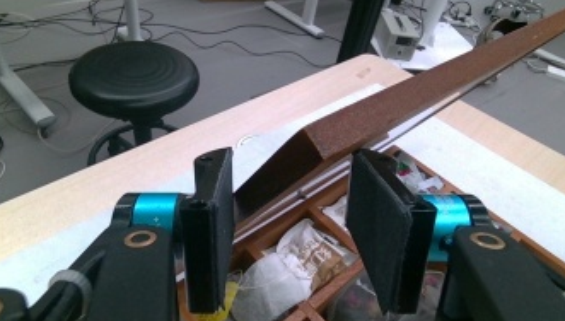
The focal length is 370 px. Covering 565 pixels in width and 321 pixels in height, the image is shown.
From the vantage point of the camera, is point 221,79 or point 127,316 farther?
point 221,79

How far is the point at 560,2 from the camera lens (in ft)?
9.204

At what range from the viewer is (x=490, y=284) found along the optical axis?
0.202 ft

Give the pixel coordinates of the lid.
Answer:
(410, 106)

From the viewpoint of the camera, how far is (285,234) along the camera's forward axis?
0.283m

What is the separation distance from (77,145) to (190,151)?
1052 millimetres

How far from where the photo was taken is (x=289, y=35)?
6.972 ft

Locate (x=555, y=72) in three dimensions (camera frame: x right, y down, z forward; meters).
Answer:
(1.586, -0.510, 2.268)

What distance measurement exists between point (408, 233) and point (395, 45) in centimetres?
199.1

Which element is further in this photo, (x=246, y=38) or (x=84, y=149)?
(x=246, y=38)

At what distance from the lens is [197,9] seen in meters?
2.193

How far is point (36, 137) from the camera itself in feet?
4.132

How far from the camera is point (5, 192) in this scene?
1085 mm

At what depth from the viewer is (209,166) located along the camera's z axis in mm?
96

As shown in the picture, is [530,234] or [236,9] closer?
[530,234]

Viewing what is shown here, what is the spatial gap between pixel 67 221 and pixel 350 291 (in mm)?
255

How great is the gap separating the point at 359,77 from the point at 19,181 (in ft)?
3.623

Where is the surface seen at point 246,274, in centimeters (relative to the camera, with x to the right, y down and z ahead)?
(-2.4, 7.6, 24.3)
